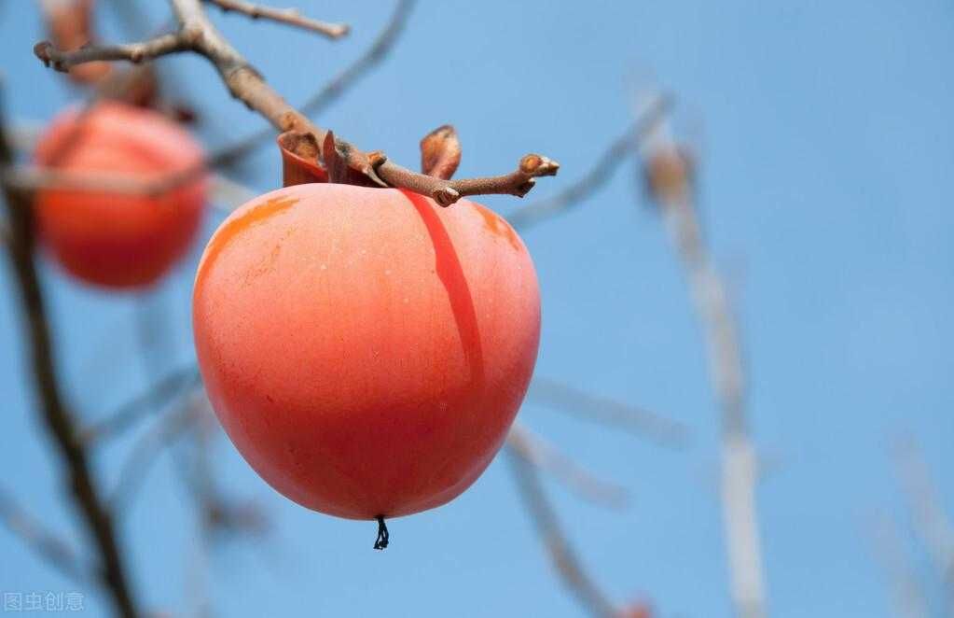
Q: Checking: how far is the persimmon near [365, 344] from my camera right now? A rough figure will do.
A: 291 millimeters.
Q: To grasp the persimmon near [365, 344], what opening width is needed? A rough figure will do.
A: 65 millimeters.
